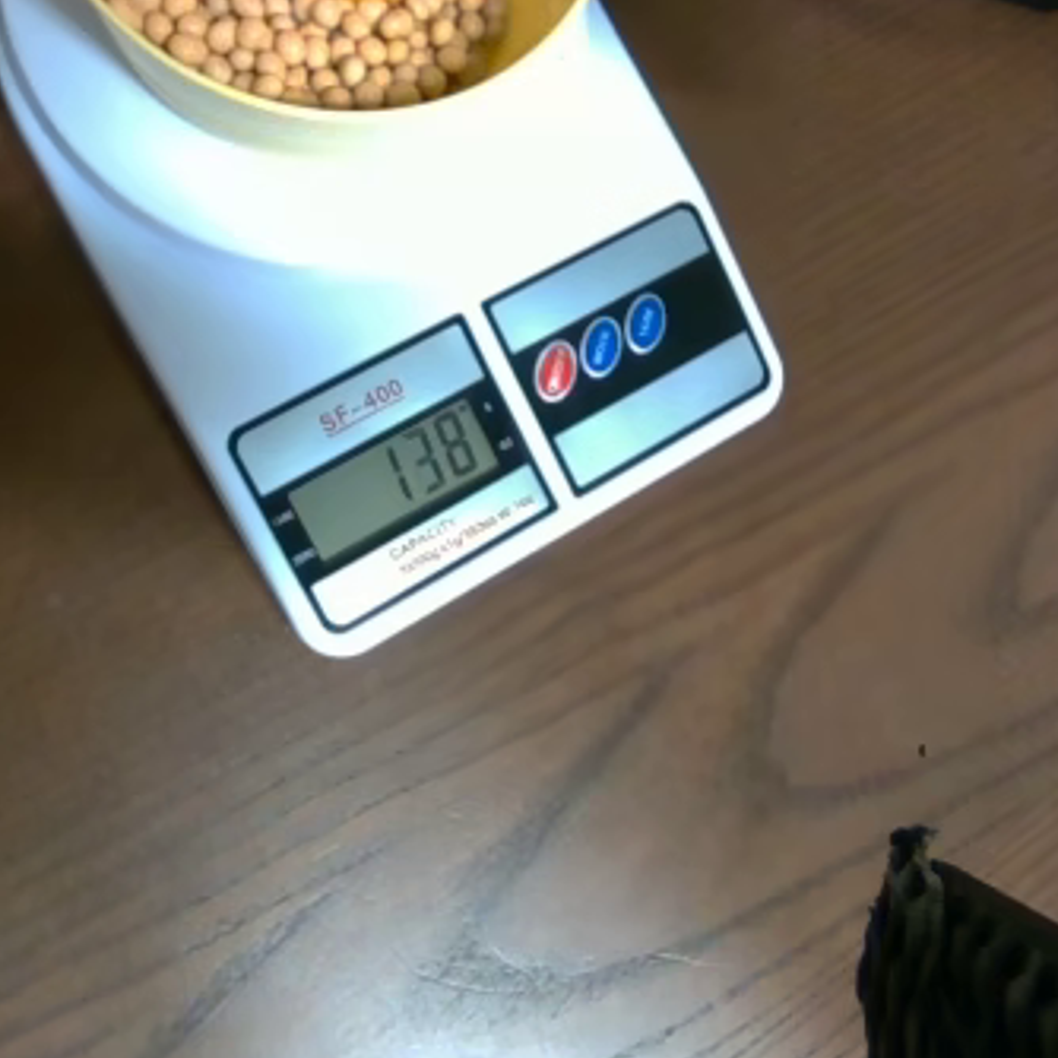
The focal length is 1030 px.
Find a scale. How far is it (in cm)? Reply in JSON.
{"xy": [445, 327], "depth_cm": 25.5}
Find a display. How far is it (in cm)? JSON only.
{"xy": [432, 457], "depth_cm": 25.4}
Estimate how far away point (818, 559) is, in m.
0.295
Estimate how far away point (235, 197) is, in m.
0.231
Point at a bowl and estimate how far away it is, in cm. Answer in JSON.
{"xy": [254, 121], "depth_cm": 20.0}
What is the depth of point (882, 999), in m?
0.098
